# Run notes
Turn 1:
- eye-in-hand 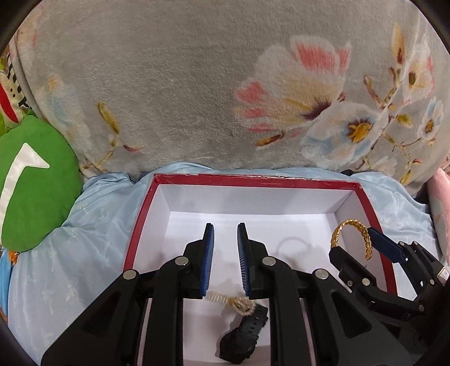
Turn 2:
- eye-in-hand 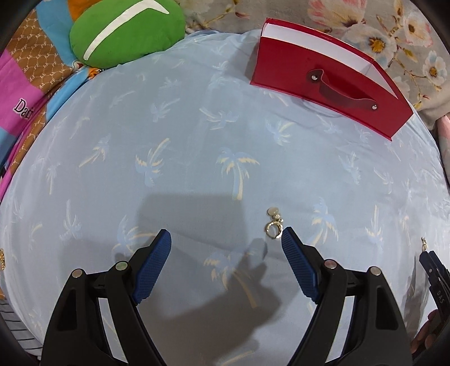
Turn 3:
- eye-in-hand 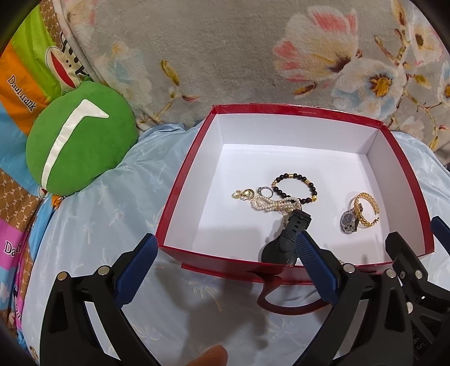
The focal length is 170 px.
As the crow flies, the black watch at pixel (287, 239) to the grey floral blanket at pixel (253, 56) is 31.5 centimeters.
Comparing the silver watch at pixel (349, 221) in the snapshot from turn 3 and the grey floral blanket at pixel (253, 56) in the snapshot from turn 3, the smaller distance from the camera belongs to the silver watch.
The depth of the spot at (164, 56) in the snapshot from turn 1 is 17.1 centimeters.
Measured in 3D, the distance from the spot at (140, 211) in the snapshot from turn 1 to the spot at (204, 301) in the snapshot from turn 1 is 14.4 centimeters.
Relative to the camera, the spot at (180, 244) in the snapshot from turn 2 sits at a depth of 13.0 centimeters.
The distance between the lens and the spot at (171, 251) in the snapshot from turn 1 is 24.0 centimeters.
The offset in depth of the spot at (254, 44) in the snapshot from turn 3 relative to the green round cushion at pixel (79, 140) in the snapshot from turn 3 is -6.6 centimeters.
